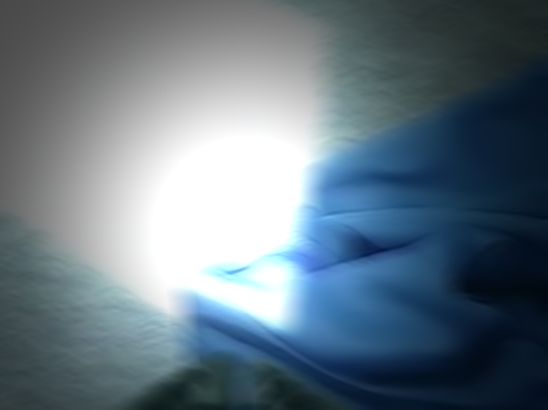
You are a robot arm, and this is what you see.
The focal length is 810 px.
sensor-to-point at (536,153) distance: 29.7cm
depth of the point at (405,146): 30.4cm
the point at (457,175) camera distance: 30.1cm
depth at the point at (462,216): 27.6cm
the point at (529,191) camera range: 29.5cm
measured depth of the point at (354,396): 27.5cm
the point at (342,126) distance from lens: 31.9cm
